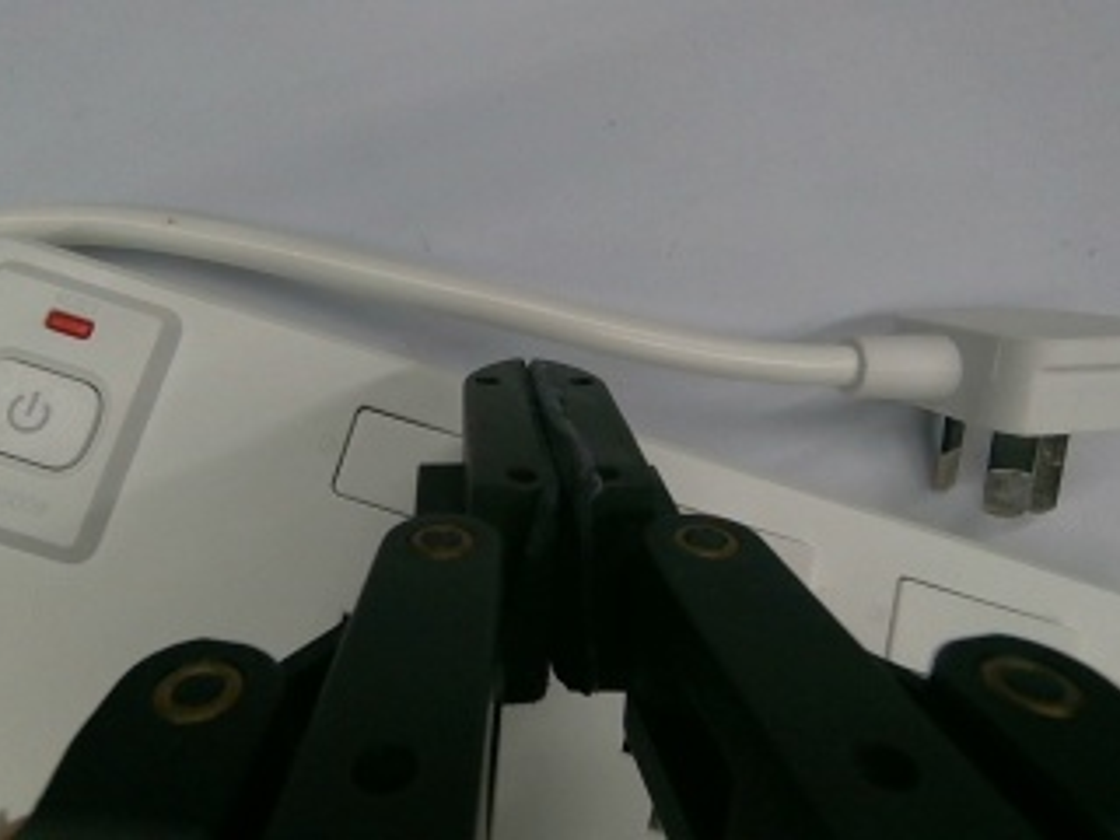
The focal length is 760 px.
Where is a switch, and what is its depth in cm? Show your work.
Location: (29, 411)
Edges: (15, 455), (44, 369)
Size in the image = √((44 − 15)² + (455 − 369)²) = 91 px
True size ≈ 1.3 cm
Depth = focal length × true size / size in the image = 760 × 1.3 / 91 = 10.9 cm
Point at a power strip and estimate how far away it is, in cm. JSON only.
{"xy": [138, 495], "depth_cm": 10.9}
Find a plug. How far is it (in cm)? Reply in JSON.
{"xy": [1065, 372], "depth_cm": 11.9}
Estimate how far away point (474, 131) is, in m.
0.152
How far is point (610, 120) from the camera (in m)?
0.156
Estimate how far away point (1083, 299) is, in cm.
15.9
